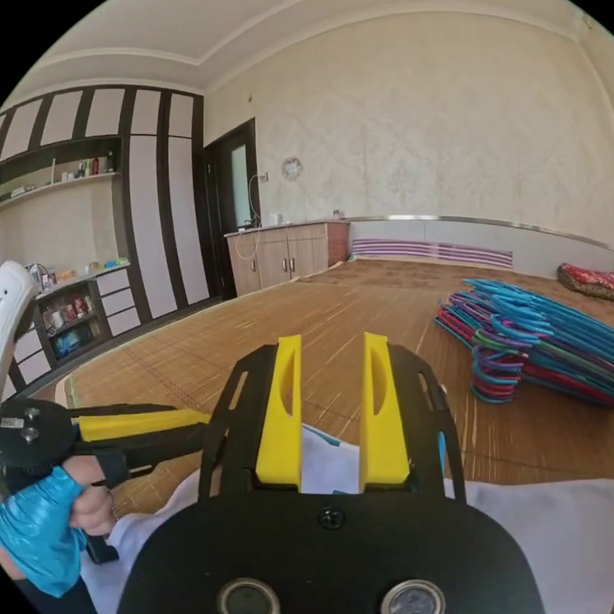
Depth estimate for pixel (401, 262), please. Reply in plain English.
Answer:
1.69 m from the camera.
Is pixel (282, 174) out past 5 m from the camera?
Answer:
No.
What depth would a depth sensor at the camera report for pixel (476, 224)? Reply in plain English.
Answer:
It's roughly 1.43 m from the lens.
